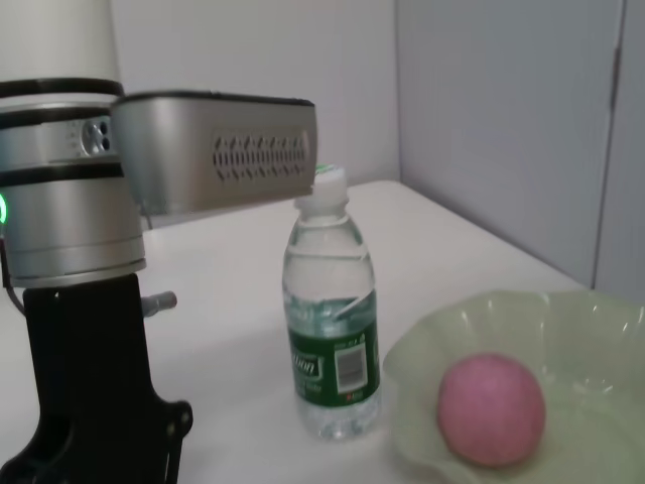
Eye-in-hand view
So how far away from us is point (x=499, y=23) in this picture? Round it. approximately 61 cm
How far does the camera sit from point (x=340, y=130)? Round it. approximately 86 cm
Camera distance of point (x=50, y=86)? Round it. approximately 24 cm
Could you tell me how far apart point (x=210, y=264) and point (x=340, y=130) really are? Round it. approximately 29 cm
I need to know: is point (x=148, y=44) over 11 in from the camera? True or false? true
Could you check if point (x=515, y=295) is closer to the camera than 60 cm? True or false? true
